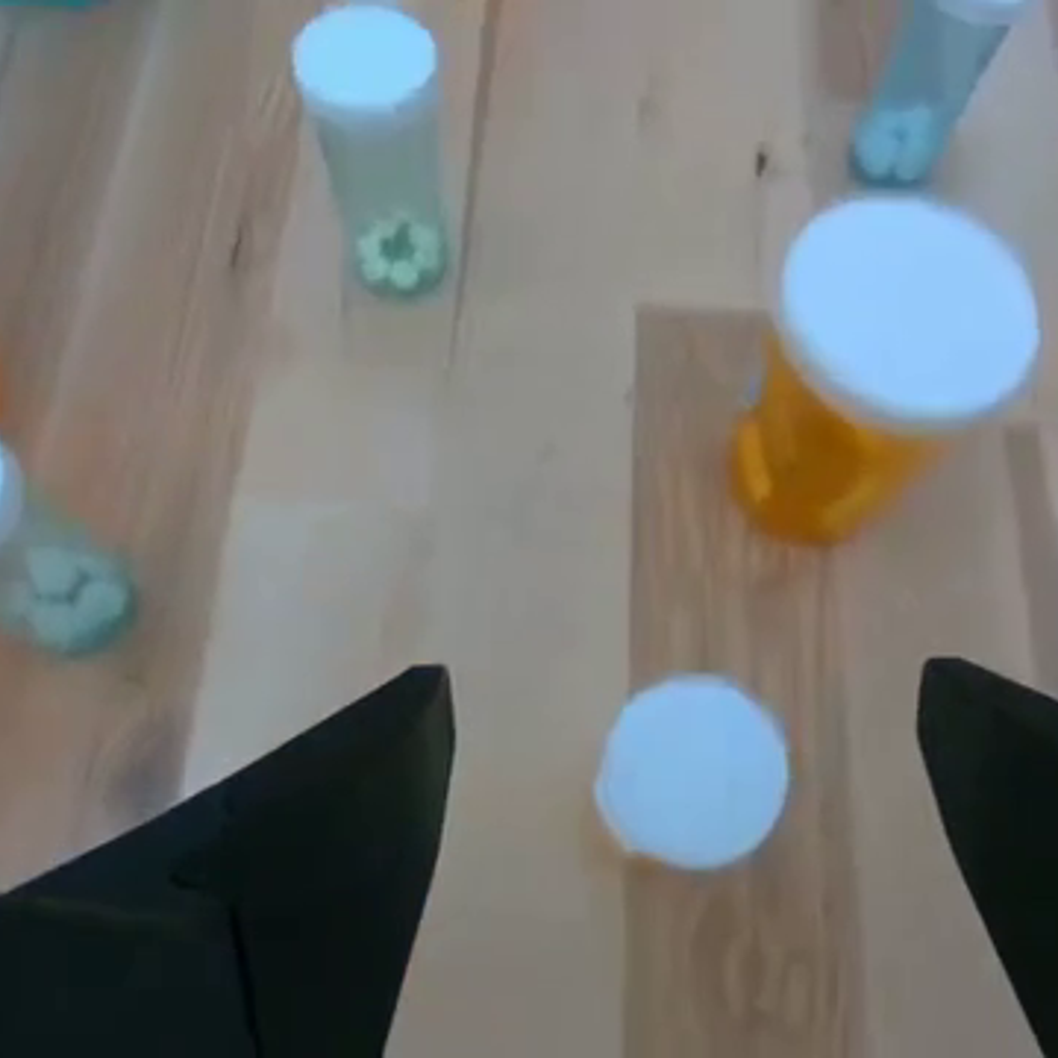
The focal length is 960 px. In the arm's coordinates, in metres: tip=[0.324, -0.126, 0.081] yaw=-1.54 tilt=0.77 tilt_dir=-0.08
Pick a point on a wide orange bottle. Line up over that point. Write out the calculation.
Wide orange bottle: at (894, 354)
Where the gripper would land: (627, 775)
Offset right in the picture ≈ 0.041 m
Offset up in the picture ≈ 0.064 m
Picture right, in the arm's axes = (cos(yaw), sin(yaw)) = (cos(-1.54), sin(-1.54)) = (0.031, -1.000)
Picture up, in the arm's axes = (-sin(yaw), cos(yaw)) = (1.000, 0.031)
Move = offset right × picture right + offset up × picture up = 0.041 × (0.031, -1.000) + 0.064 × (1.000, 0.031) = (0.065, -0.039) m
Target = tip + move = (0.324, -0.126) + (0.065, -0.039) = (0.389, -0.165) m
Distance to move = √(0.065² + (-0.039)²) = 0.076 m
Lined up before moving (within 0.02 m)? 0.076 ≥ 0.02, so no
